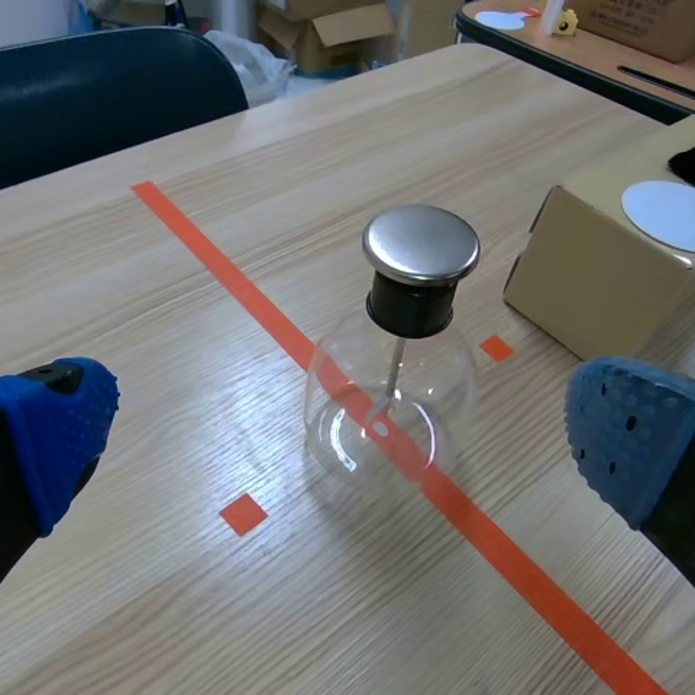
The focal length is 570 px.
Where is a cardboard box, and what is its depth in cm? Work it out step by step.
Pixel: (592, 281)
Edges: (589, 168), (666, 322)
Size in the image = √((666 − 589)² + (322 − 168)²) = 172 px
Real size ≈ 11.0 cm
Depth = focal length × real size ÷ size in the image = 570 × 11.0 ÷ 172 = 36.5 cm
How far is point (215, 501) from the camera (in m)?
0.324
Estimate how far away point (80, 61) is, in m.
0.542
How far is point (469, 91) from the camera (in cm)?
66.1
